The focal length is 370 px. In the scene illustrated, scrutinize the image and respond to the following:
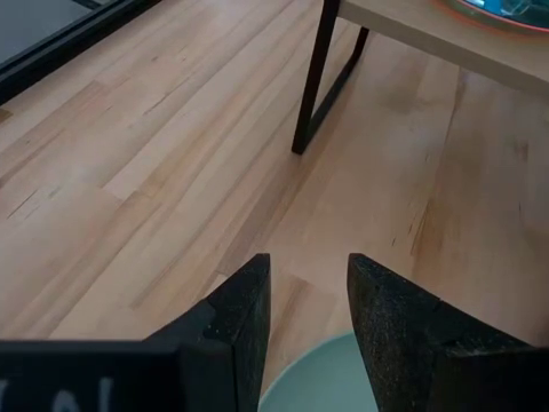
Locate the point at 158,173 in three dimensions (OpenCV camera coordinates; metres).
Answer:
(-0.101, -0.028, 0.324)

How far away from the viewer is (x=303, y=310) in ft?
0.89

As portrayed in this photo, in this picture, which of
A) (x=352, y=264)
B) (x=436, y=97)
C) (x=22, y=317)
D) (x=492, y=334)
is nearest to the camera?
(x=492, y=334)

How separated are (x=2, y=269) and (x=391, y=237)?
298 millimetres

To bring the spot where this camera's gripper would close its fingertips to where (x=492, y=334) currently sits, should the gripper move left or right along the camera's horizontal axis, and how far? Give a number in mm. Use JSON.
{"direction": "right", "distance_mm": 24}

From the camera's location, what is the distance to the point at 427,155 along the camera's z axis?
15.29 inches

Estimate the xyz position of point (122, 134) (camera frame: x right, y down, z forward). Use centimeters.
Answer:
(-13.9, -6.6, 34.2)

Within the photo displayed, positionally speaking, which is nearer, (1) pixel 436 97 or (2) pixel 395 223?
(2) pixel 395 223

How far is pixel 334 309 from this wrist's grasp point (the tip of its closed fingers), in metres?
0.18

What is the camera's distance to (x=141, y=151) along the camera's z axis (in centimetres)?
33.4

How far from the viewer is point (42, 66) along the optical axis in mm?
367

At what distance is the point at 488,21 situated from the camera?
0.24 metres

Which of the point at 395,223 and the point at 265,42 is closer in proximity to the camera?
the point at 395,223

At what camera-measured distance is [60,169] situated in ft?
1.02

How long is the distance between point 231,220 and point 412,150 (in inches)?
8.29

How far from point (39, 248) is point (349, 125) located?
305 mm

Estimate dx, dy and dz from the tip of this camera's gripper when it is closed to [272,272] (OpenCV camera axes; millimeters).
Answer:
(-14, 31, 177)

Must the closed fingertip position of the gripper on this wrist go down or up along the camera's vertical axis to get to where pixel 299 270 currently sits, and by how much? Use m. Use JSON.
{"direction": "down", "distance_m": 0.030}

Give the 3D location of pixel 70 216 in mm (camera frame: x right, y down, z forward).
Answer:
(-158, 8, 287)

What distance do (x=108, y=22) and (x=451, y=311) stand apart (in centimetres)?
47.5

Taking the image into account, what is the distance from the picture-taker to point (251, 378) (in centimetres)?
7.2

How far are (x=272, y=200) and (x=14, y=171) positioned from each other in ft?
0.70

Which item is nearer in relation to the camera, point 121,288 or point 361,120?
point 121,288

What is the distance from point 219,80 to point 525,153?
1.169 feet

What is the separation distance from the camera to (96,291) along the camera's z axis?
10.17 inches

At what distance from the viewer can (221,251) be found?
290 mm

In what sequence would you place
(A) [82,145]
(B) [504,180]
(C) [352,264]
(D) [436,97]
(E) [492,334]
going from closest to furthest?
(E) [492,334] → (C) [352,264] → (A) [82,145] → (B) [504,180] → (D) [436,97]
